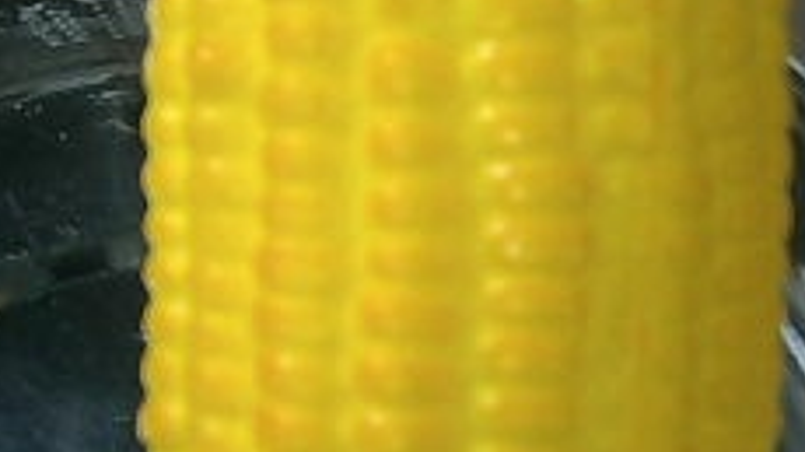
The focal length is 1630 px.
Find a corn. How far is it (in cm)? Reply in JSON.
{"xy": [467, 68], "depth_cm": 11.2}
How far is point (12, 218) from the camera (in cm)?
27.4
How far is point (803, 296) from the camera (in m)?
0.205
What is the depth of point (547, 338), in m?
0.113
